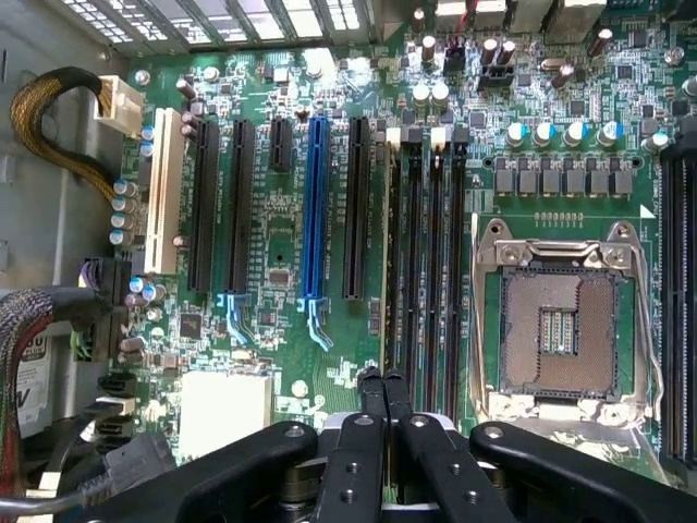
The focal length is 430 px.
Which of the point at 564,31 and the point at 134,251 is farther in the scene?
the point at 134,251

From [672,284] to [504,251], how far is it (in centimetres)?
7.3

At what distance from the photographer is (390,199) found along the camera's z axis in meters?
0.207

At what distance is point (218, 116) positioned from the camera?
0.231m

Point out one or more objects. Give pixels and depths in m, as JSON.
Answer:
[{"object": "motherboard", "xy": [327, 175], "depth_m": 0.217}, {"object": "empty processor socket", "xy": [562, 326], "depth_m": 0.195}]

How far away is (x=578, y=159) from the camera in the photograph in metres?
0.200

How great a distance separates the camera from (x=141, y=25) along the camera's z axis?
0.213 metres

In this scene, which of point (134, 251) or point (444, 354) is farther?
point (134, 251)

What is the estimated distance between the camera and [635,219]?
194 millimetres

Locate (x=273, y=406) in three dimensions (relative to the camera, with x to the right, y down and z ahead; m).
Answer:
(-0.037, 0.071, 0.216)

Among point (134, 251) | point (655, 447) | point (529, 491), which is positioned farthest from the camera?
point (134, 251)

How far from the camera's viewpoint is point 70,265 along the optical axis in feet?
0.703

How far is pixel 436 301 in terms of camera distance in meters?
0.203

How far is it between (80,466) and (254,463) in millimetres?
170

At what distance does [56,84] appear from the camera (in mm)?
173

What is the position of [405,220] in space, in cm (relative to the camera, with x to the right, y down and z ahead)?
(2.8, -2.2, 20.8)

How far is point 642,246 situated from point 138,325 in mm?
253

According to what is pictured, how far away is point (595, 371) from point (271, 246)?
16.4 centimetres
